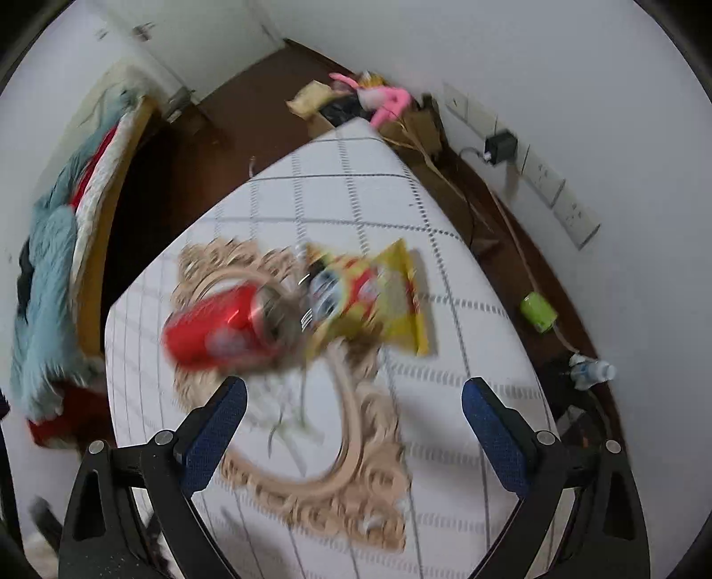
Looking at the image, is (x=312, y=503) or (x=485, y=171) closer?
(x=312, y=503)

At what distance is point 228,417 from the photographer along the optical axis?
8.7 centimetres

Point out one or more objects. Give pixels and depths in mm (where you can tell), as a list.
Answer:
- can (223, 329): 178 mm
- plastic bottle (592, 372)
- wrapper (374, 298): 168 mm
- pink toy (386, 102): 604 mm

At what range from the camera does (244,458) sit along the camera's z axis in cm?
21.5

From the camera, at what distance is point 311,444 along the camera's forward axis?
0.662ft

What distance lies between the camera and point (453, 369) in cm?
18.6

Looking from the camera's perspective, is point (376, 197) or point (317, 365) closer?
point (317, 365)

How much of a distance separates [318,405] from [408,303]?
10.7 cm

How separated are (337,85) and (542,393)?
3.141 feet

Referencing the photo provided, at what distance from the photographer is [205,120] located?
1345mm

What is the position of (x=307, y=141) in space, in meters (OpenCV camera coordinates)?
(-0.178, -0.622, 0.929)

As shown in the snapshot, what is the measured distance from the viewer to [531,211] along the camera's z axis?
1.540ft

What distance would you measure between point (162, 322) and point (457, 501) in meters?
0.375

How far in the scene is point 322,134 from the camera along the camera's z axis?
725mm

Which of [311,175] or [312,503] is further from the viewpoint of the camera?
[311,175]

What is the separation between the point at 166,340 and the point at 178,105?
5.841 ft

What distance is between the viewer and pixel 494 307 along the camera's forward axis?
0.188 meters

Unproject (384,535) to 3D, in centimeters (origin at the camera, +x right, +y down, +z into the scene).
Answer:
(2.4, 18.5, 16.0)
